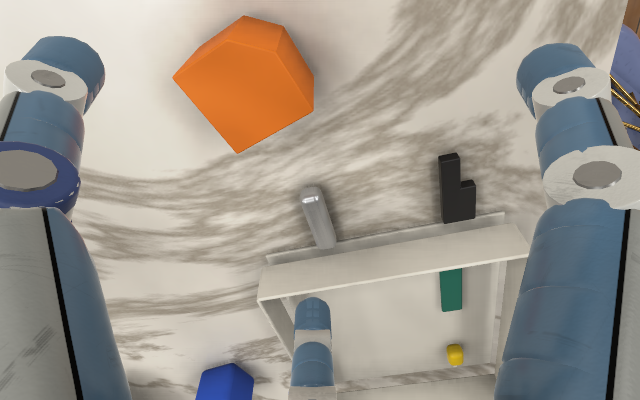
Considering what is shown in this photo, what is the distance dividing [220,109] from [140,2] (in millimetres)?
71

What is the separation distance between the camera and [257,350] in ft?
1.218

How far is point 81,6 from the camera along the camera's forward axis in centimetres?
17.3

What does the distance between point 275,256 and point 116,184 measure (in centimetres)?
12.1

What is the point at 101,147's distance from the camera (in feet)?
0.725

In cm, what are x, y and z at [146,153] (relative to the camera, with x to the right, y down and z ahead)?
(-10.9, -2.9, 22.4)

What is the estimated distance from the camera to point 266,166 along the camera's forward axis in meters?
0.231

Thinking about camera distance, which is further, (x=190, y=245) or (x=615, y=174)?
(x=190, y=245)

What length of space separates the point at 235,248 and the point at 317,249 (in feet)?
0.210

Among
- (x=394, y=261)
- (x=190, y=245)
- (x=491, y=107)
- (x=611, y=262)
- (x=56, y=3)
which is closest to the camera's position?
(x=611, y=262)

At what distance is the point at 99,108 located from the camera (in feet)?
0.674

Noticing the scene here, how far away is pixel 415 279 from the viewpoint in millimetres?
296

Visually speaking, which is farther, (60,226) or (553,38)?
(553,38)

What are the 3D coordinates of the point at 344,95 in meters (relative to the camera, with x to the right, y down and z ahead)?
(0.014, -0.059, 0.202)

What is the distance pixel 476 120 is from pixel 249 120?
0.135 m

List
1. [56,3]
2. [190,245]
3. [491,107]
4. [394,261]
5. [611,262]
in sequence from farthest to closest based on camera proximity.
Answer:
[190,245] > [394,261] > [491,107] > [56,3] > [611,262]

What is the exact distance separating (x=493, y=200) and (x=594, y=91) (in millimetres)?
179

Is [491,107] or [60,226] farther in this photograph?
[491,107]

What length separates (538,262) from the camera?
0.204 feet

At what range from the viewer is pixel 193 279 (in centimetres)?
30.0

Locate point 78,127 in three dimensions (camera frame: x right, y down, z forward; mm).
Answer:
(-57, -17, 85)

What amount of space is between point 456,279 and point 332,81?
0.191 metres

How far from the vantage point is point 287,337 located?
0.289m
